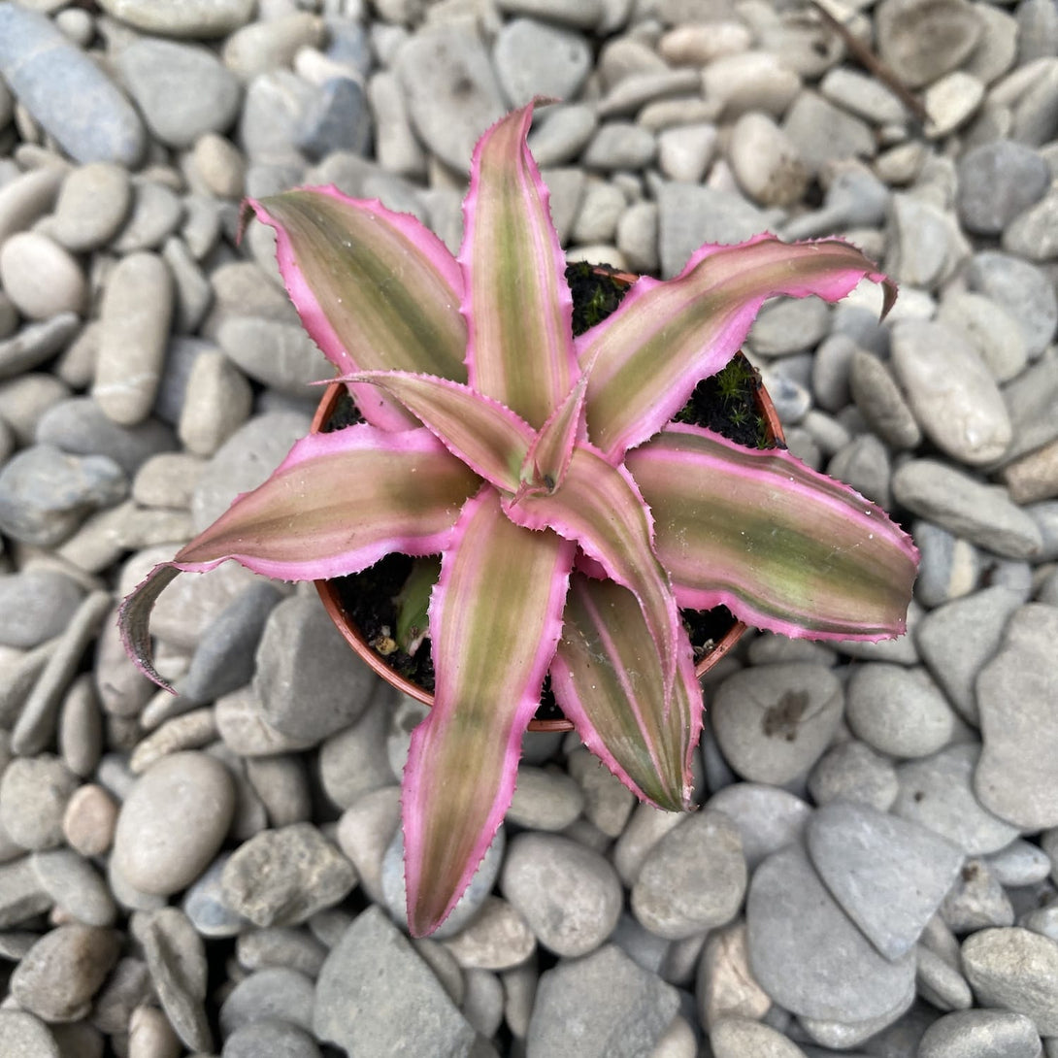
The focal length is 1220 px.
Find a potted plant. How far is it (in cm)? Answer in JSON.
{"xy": [545, 492], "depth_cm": 19.5}
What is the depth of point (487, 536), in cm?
20.4
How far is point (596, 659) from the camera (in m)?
0.208
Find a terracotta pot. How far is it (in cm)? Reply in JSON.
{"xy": [415, 690], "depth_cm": 22.5}
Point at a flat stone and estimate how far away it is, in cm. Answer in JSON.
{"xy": [815, 948], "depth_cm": 25.6}
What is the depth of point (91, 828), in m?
0.274
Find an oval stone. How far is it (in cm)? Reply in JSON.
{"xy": [174, 822], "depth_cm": 26.6}
